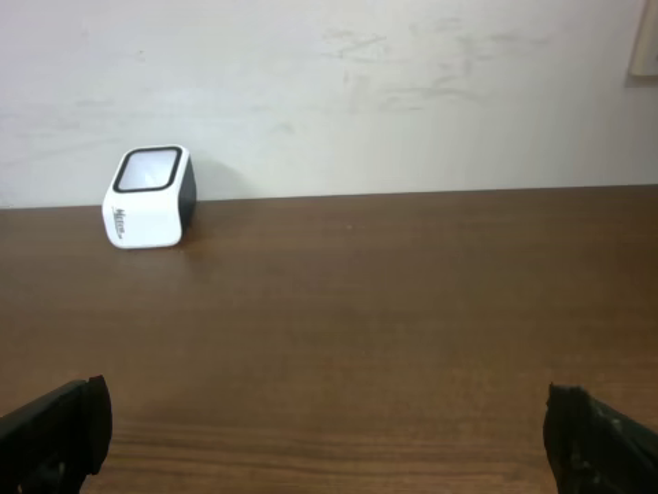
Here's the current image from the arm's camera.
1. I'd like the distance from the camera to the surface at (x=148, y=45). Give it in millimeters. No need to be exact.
The z-distance from the camera to the surface at (x=148, y=45) is 543 mm.
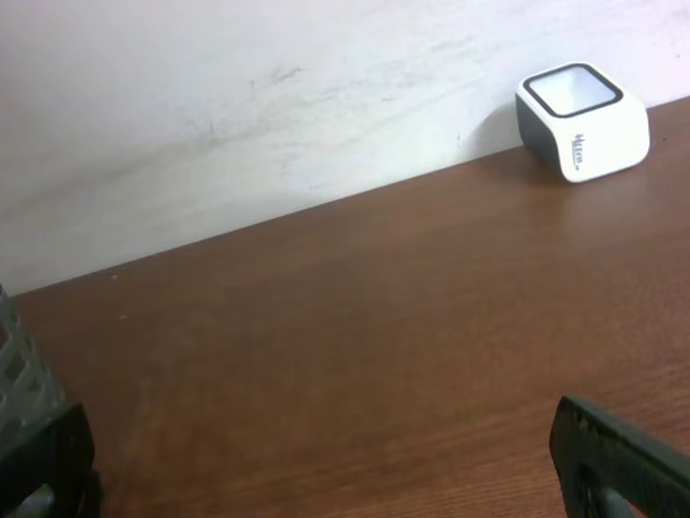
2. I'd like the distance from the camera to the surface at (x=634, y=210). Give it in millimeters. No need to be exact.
The z-distance from the camera to the surface at (x=634, y=210) is 424 mm.
